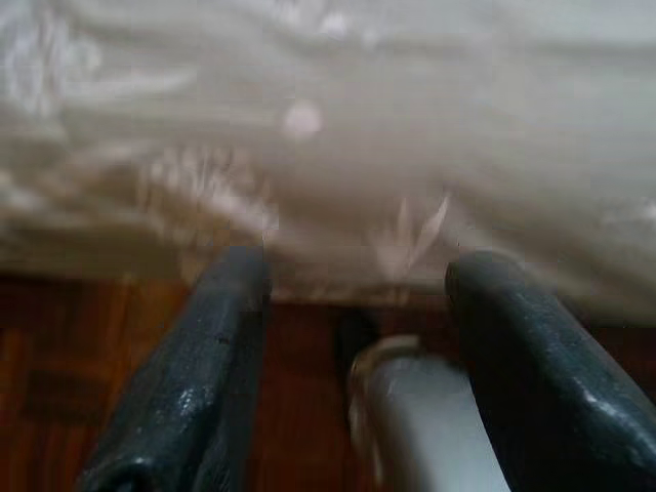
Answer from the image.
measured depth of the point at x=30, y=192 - 25.4 centimetres
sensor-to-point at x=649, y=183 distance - 23.3 centimetres
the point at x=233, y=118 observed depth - 24.1 centimetres
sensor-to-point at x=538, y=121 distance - 23.5 centimetres
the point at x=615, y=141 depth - 23.4 centimetres
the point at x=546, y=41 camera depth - 23.8 centimetres
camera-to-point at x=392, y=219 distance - 24.5 centimetres
